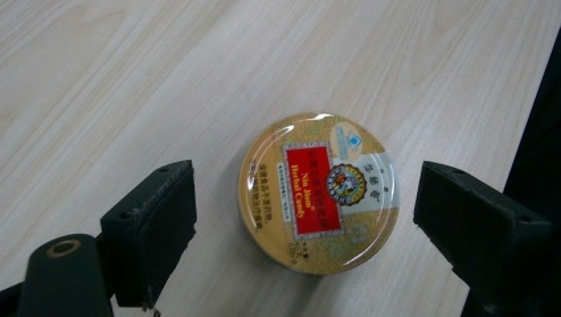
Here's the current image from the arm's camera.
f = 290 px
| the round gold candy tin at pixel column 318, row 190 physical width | 6.8 cm |
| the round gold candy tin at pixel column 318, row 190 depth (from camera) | 12.3 cm |
